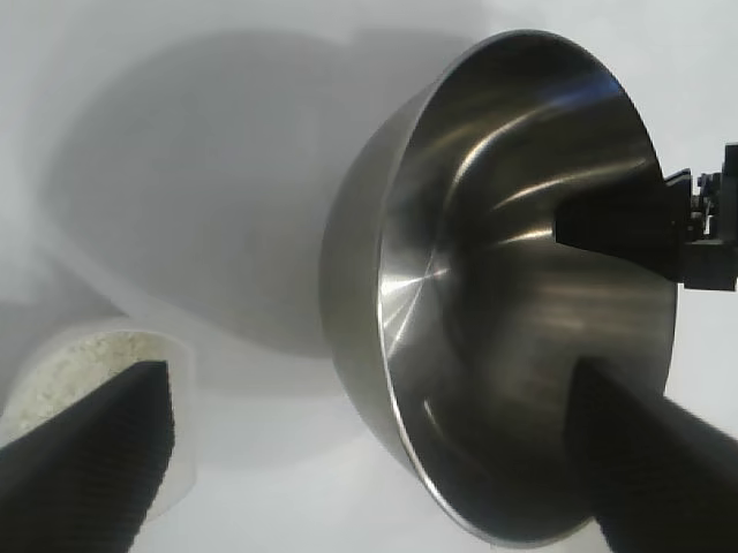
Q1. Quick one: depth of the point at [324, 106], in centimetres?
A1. 34.7 cm

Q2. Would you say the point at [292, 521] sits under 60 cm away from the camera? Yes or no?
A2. yes

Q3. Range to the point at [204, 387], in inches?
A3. 12.4 in

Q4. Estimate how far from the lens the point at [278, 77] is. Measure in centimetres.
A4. 33.2 cm

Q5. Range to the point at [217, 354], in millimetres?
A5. 317 mm

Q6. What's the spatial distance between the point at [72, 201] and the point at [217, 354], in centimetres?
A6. 10.3 cm

